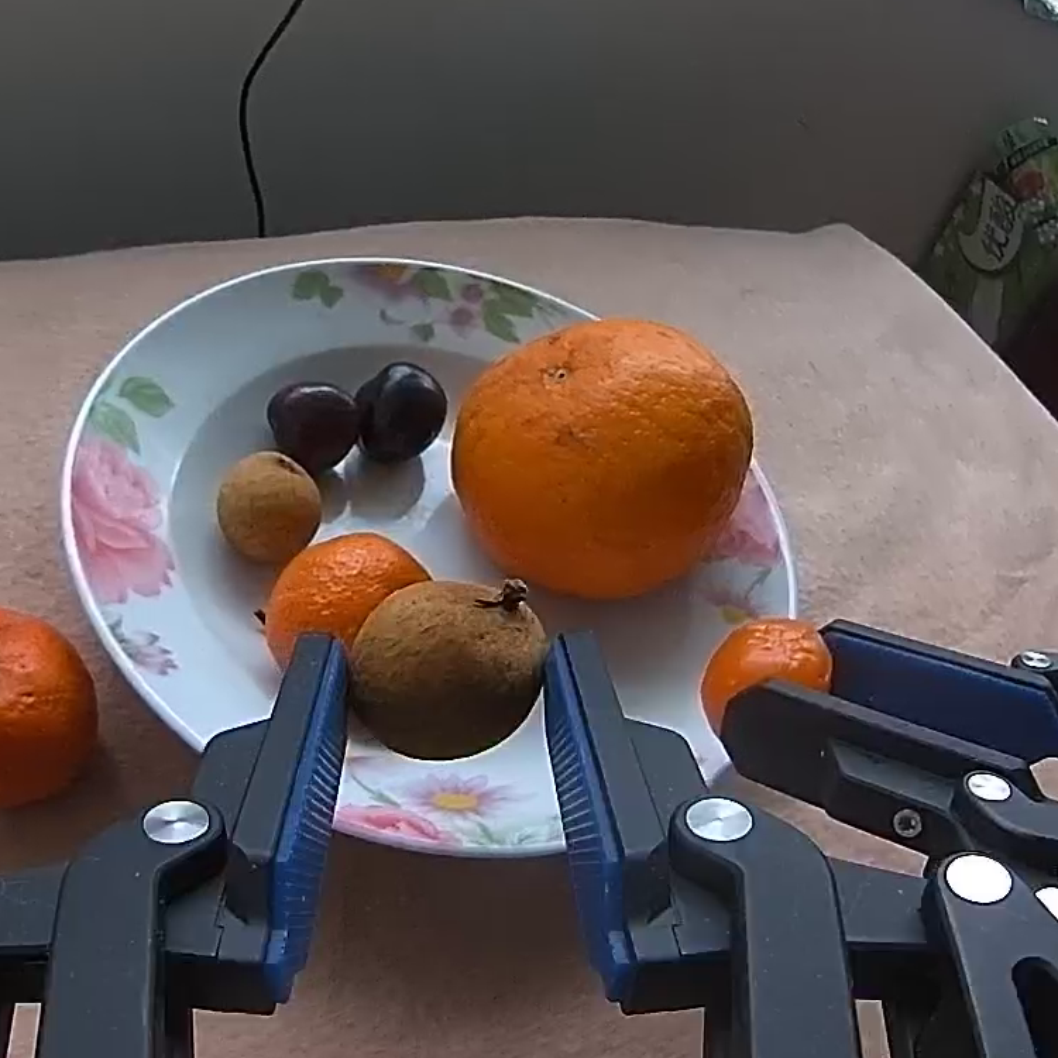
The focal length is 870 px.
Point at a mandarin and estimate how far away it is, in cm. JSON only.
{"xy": [339, 584], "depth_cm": 16.9}
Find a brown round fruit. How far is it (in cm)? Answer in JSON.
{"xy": [452, 697], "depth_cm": 11.4}
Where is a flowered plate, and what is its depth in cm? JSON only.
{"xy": [99, 514], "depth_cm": 17.8}
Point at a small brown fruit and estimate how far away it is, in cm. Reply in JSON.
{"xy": [268, 507], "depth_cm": 19.6}
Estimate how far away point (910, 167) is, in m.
0.676
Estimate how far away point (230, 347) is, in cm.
23.3
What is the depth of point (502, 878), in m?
0.166
